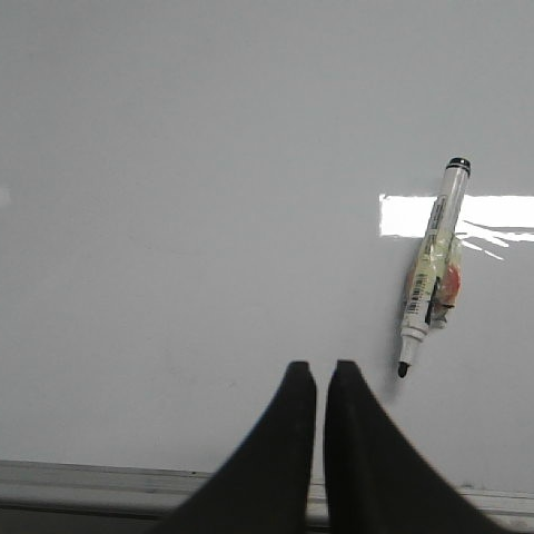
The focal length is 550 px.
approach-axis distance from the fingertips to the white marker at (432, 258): 19 cm
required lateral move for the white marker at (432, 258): right
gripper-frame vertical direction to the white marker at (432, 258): down
